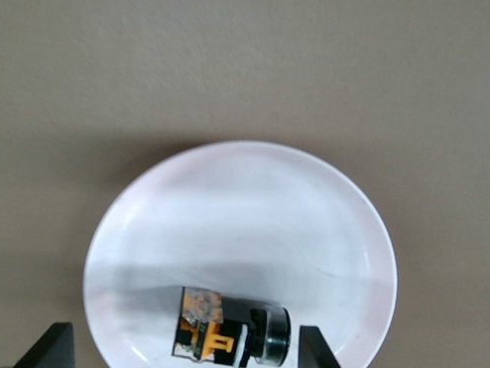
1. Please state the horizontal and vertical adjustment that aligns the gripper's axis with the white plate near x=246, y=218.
3.1 cm right, 3.7 cm up.
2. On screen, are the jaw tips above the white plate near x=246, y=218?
No.
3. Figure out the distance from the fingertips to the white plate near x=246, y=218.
8.9 cm.
